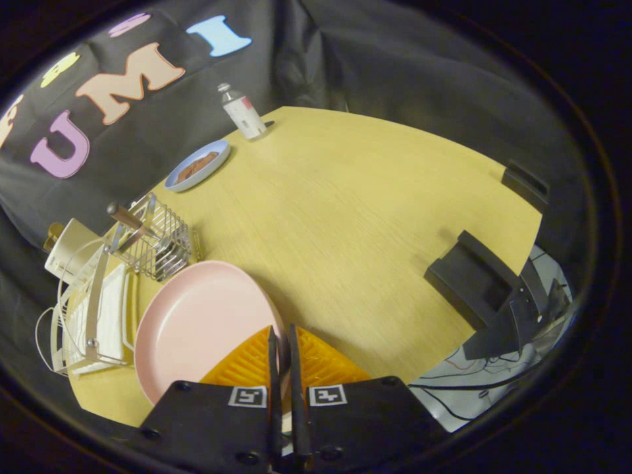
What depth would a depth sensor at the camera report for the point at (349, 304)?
approximately 184 millimetres
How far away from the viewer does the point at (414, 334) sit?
approximately 147 millimetres
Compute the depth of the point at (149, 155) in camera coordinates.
approximately 597 millimetres
